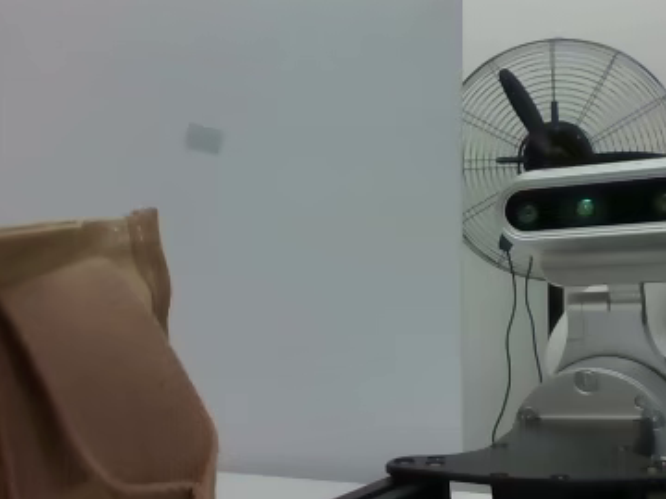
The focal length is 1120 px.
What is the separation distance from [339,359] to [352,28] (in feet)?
0.84

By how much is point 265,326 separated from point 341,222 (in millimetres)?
102

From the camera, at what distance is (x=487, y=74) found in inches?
111.09

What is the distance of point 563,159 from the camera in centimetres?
276.0

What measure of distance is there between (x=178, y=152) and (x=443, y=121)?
0.21m

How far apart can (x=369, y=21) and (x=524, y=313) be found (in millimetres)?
2139

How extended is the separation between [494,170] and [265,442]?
2.05m

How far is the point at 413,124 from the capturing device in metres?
0.85

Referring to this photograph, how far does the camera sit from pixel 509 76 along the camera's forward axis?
9.035 feet

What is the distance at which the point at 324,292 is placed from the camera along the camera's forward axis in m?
0.88

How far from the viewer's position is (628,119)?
2733 millimetres

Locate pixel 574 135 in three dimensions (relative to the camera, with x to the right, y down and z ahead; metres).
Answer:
(0.580, -0.276, 2.752)

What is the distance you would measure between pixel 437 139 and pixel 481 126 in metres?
2.03

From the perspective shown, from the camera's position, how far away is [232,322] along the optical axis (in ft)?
2.93

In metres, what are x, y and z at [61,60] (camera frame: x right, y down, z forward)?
(-0.218, -0.153, 0.893)

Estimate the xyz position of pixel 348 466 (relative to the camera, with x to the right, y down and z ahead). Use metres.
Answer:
(0.012, 0.168, 0.885)

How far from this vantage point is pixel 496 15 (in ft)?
8.81

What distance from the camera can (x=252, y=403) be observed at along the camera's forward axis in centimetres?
89.5
